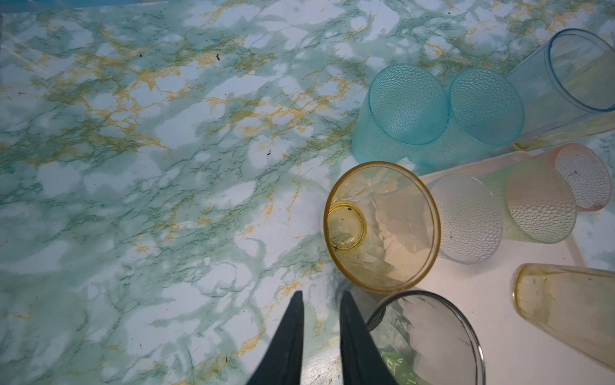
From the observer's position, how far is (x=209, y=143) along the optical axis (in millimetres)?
286

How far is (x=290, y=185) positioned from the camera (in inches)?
11.28

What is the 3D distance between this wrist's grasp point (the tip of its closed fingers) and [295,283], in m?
0.184

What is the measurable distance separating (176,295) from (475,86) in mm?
388

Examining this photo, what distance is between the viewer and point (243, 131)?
0.968ft

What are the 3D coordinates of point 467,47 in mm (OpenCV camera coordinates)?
(252, -211, 371)

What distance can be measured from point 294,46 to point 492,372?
1.591 ft

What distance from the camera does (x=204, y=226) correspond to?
26.4 cm

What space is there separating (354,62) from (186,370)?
42.6 centimetres

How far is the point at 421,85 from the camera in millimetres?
220

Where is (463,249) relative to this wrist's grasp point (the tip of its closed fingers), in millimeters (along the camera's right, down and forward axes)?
(126, 7, 94)

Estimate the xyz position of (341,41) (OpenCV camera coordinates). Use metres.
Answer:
(0.034, -0.205, 0.345)

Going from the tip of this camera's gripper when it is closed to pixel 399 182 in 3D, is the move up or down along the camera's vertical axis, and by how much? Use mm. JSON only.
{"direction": "up", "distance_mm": 48}

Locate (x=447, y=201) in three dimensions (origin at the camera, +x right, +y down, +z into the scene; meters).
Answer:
(0.116, 0.020, 0.197)

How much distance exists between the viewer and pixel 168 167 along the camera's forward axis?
0.898 ft

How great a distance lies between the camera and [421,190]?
0.512 feet

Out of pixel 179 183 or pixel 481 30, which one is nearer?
pixel 179 183

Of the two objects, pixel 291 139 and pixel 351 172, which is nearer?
pixel 351 172

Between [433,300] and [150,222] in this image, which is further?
[150,222]

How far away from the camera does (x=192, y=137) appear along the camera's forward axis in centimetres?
28.5

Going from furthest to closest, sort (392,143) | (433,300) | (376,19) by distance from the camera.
(376,19)
(392,143)
(433,300)

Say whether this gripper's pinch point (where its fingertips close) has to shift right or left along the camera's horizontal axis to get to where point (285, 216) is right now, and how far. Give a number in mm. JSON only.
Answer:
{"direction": "left", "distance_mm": 44}

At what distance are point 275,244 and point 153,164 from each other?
181 mm

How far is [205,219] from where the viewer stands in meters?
0.266

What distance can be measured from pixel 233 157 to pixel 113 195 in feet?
0.473

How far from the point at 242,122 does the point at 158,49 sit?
15.9 centimetres

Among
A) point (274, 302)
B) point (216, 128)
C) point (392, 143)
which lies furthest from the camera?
point (216, 128)
